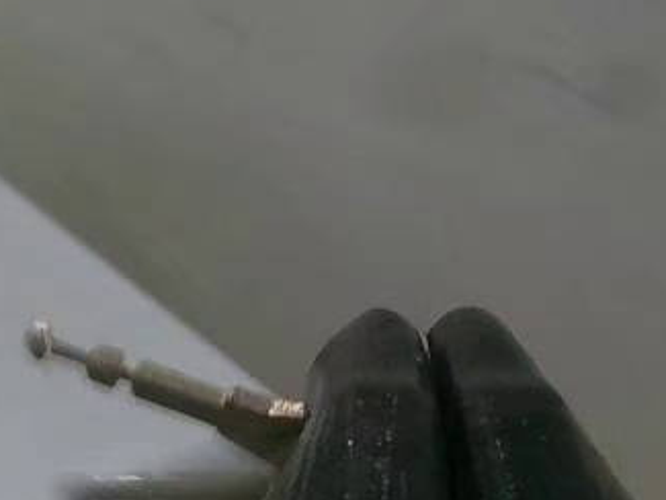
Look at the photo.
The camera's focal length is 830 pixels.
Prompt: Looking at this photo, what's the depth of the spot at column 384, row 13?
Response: About 47.3 centimeters

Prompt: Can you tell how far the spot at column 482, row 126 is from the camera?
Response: About 43.3 centimeters

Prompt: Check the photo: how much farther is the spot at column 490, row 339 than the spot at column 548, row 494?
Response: About 2.5 centimeters

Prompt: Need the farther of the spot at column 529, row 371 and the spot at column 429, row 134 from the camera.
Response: The spot at column 429, row 134

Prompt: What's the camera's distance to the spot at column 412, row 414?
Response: About 7.1 centimeters

